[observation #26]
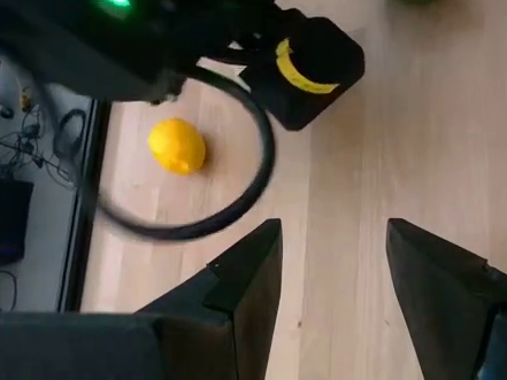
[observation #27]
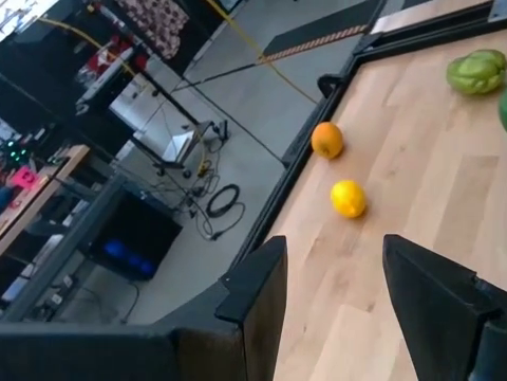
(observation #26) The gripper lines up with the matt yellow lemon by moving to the left.
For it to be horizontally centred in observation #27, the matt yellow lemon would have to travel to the left.
